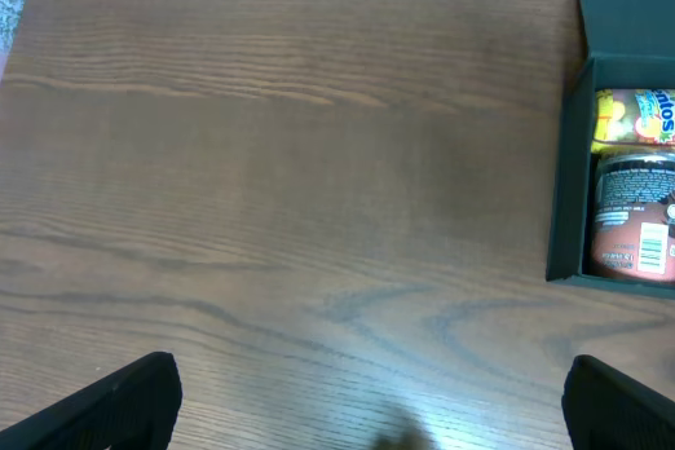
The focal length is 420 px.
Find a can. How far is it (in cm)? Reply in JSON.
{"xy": [639, 225], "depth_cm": 31.6}
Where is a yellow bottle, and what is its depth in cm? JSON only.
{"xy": [647, 118], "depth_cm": 33.9}
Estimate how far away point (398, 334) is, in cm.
40.1
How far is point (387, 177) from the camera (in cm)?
43.0
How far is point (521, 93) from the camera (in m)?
0.422
